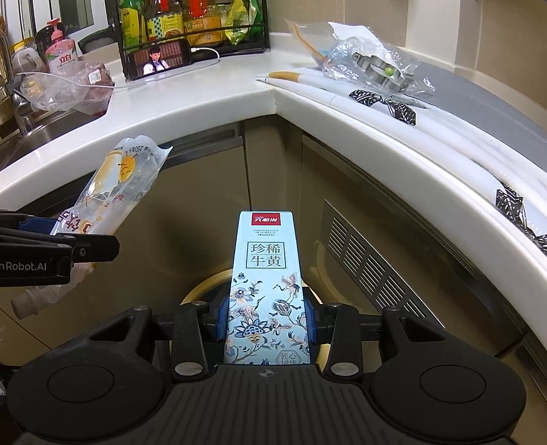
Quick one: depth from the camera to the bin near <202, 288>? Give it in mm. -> about 499 mm
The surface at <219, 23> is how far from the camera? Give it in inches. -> about 22.1 in
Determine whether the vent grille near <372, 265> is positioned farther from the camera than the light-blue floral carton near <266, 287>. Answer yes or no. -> yes
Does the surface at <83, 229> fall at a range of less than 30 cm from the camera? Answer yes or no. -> yes
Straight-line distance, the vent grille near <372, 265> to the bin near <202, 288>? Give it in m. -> about 0.331 m
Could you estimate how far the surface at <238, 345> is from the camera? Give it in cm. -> about 10.1 cm
